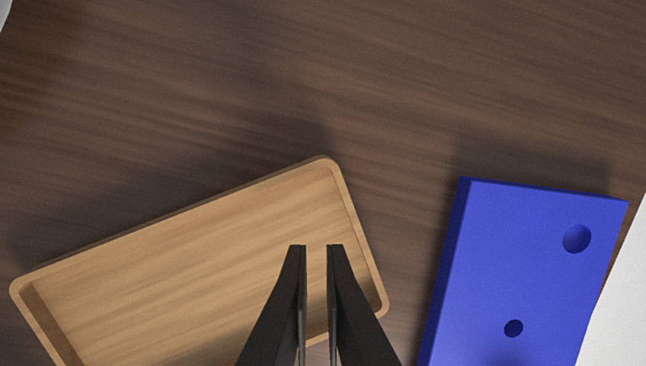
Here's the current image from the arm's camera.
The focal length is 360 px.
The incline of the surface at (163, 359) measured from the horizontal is 0 deg.
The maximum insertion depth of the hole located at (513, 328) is 0.3 in.
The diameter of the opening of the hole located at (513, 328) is 0.4 in.
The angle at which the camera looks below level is 76 deg.
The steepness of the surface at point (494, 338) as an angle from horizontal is 0 deg.
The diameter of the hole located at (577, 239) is 0.6 in.
